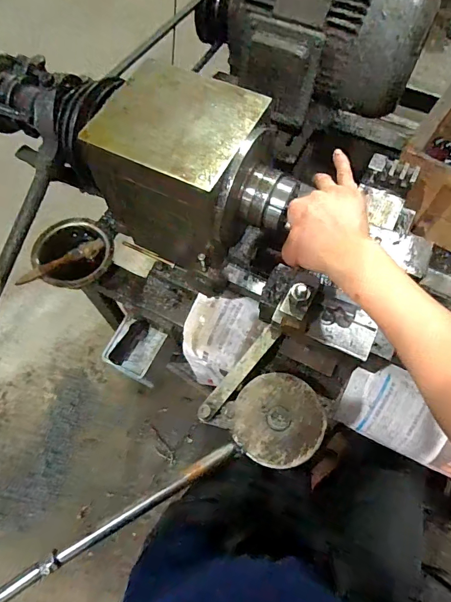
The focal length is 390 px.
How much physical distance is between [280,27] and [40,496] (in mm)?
1397

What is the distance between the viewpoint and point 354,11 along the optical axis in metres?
0.572

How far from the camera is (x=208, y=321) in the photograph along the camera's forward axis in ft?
2.137

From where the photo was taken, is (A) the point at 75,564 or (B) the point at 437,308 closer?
(B) the point at 437,308

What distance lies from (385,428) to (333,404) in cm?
16.7

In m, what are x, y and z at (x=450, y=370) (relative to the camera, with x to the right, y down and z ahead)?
(0.161, 0.050, 0.280)

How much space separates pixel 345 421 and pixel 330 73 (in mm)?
536

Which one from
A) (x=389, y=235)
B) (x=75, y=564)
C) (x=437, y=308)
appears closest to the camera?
(x=437, y=308)

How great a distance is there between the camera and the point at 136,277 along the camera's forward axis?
2.377 ft

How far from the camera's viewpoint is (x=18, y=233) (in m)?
0.494

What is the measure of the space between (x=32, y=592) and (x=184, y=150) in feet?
4.143

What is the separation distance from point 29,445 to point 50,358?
11.25 inches

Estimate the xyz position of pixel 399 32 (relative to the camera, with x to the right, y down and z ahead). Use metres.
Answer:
(0.243, -0.375, 0.545)

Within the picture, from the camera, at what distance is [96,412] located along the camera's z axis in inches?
52.65

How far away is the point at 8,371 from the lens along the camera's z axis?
1.538 m

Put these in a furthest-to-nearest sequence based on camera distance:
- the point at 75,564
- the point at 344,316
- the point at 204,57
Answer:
the point at 75,564, the point at 204,57, the point at 344,316

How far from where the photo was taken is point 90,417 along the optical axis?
1.333 m

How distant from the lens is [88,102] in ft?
1.582

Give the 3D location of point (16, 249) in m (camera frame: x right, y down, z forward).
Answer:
(-0.260, -0.064, 0.487)

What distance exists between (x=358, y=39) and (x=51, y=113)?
44.9cm

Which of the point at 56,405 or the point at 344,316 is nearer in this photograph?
the point at 344,316

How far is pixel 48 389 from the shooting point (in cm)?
133.7

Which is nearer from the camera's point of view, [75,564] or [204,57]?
[204,57]
